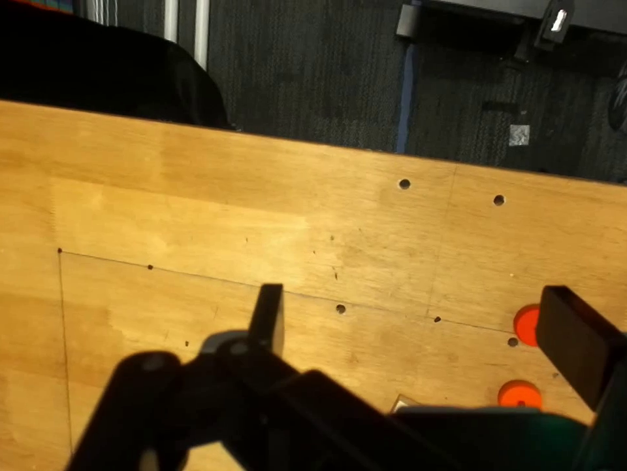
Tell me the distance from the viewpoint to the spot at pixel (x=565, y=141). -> 118 cm
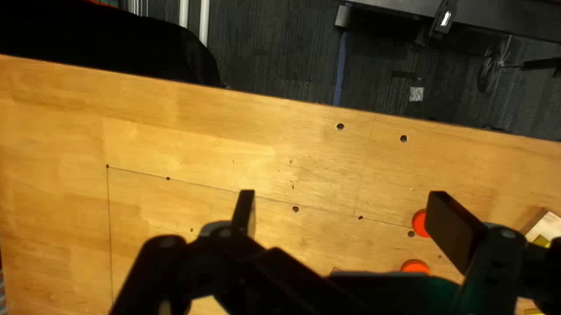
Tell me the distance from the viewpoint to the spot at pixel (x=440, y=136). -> 40 cm
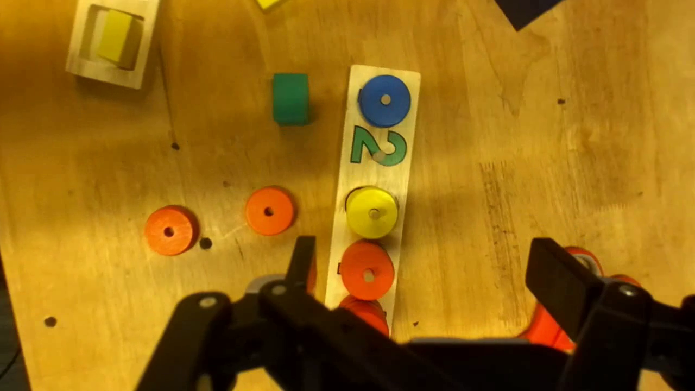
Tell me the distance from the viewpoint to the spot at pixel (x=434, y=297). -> 32 cm
